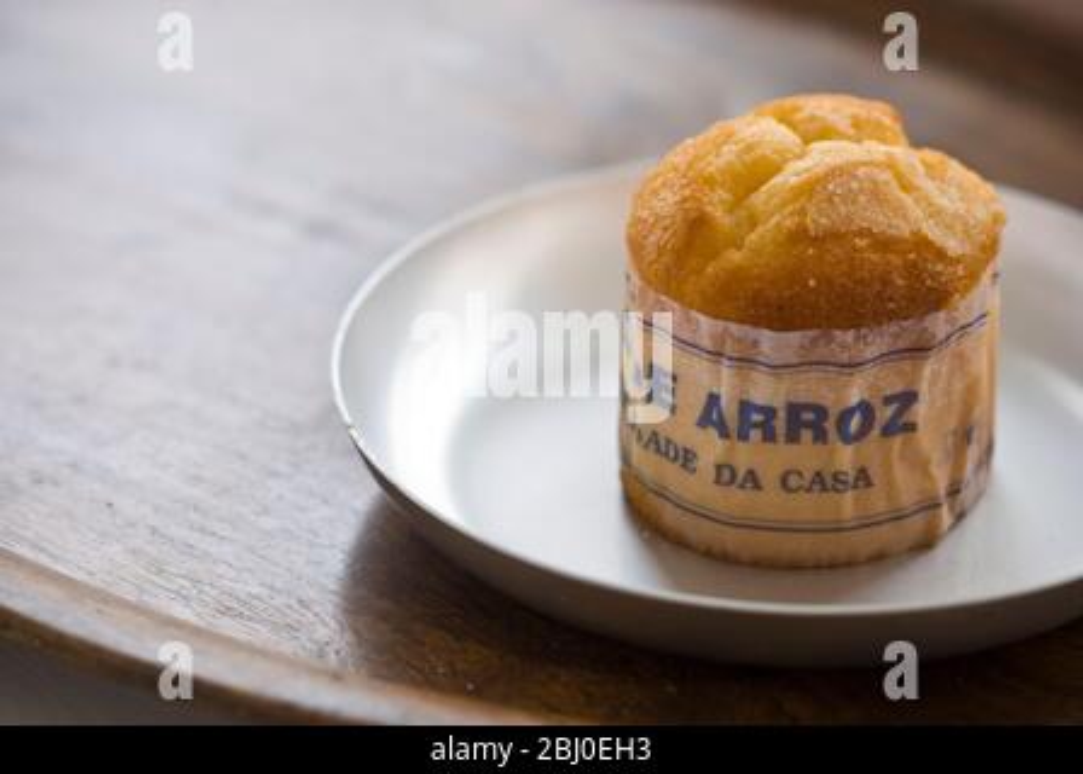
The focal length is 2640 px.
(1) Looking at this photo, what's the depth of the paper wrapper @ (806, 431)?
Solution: around 43.7 centimeters
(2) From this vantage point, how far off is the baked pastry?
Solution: around 43.0 centimeters
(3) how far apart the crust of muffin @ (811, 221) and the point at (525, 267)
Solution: around 11.2 centimeters
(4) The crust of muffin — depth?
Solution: around 43.1 centimeters
